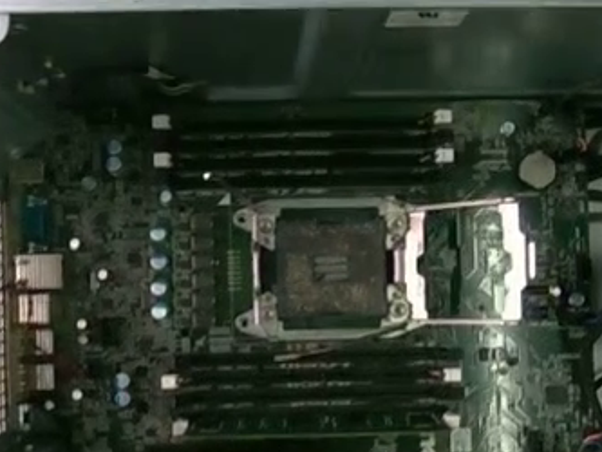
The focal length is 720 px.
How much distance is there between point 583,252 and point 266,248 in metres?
0.17

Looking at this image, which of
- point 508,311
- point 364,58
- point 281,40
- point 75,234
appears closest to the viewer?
point 281,40

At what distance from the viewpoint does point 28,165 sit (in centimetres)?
35.5

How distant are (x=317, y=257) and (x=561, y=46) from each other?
0.511ft

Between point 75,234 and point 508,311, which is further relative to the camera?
point 75,234

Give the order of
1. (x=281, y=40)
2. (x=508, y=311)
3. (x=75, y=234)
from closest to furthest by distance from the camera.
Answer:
(x=281, y=40)
(x=508, y=311)
(x=75, y=234)

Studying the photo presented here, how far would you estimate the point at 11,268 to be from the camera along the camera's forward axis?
0.35 meters

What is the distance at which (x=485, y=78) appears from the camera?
36.4 cm

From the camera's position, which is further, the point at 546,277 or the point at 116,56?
the point at 546,277

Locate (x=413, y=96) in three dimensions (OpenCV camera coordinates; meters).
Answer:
(0.060, -0.068, 0.394)

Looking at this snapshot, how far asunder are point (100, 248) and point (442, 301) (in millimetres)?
186

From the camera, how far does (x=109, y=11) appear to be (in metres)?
0.24

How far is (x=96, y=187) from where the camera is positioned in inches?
15.09

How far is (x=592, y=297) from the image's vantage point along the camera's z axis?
0.41 m

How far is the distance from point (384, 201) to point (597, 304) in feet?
0.45

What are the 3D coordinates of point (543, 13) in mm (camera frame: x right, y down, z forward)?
(86, -75, 265)

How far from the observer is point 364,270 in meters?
0.39

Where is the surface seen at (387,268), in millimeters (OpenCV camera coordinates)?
(46, 23, 388)

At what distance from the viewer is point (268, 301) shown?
38.1cm

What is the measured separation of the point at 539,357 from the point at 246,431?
164 mm

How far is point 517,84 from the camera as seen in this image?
379mm

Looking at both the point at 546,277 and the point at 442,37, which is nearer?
the point at 442,37

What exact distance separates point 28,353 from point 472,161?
0.842ft
